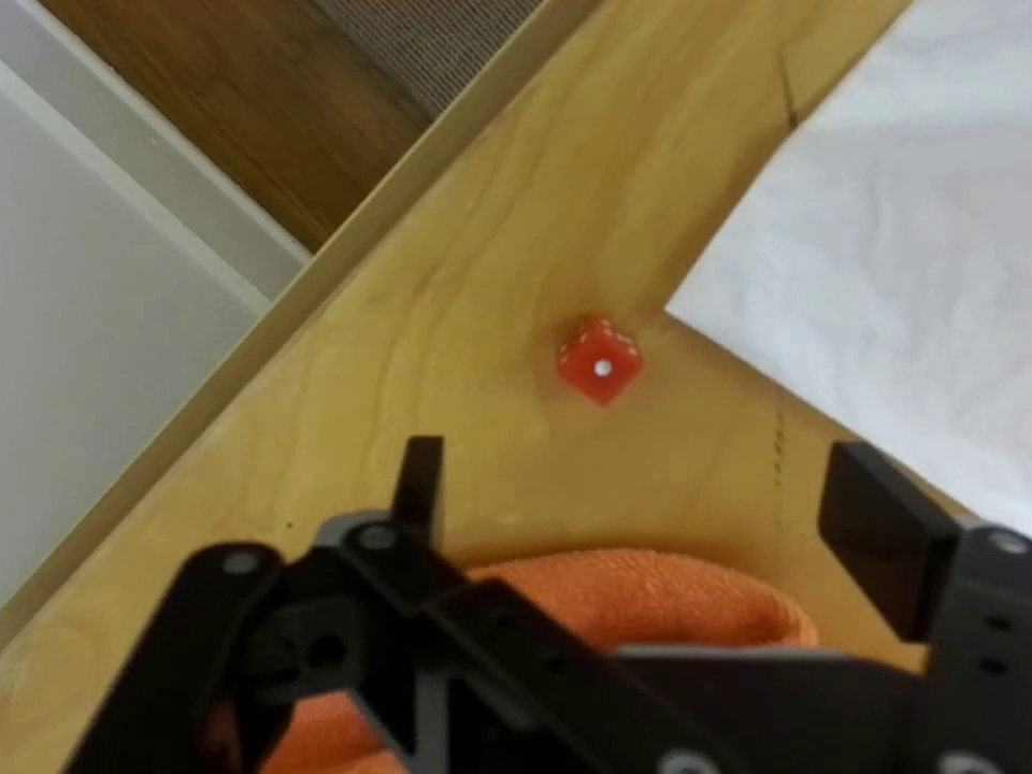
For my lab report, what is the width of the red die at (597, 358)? Best guess: 0.7 in.
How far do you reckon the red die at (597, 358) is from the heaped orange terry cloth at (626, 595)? Straight line: 2.7 in.
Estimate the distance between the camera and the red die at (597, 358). The depth is 7.4 in.
